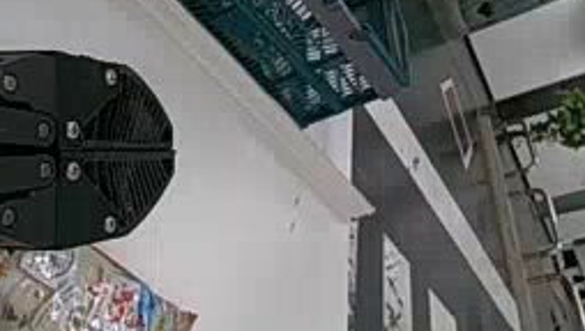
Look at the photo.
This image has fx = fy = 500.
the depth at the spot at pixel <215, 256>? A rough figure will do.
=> 18 inches
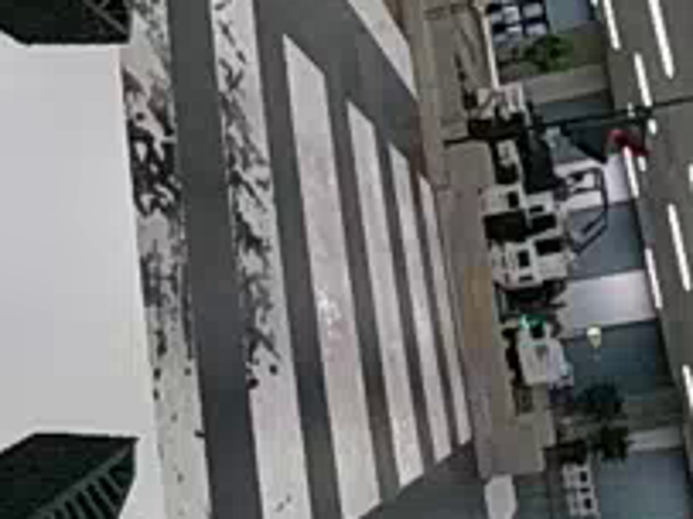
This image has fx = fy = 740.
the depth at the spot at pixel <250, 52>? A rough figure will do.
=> 120 inches
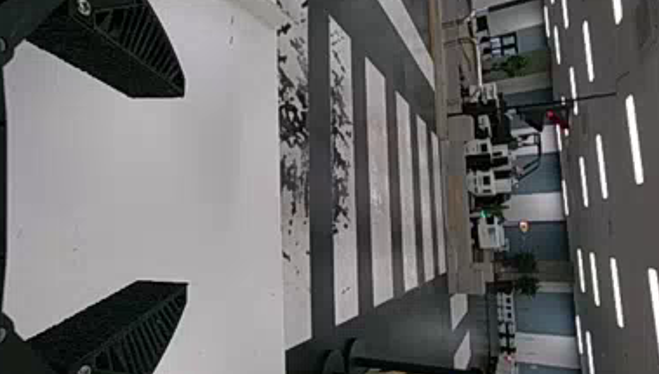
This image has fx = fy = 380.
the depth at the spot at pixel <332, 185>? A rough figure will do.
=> 105 inches
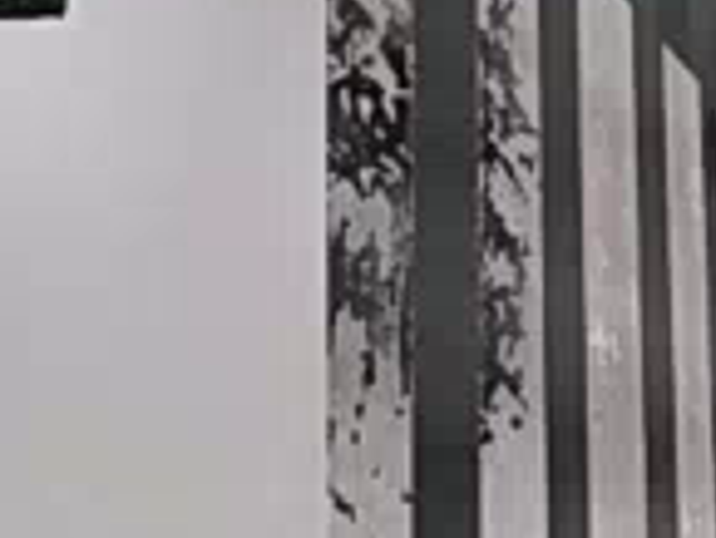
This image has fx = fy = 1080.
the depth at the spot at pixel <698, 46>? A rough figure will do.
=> 186 inches
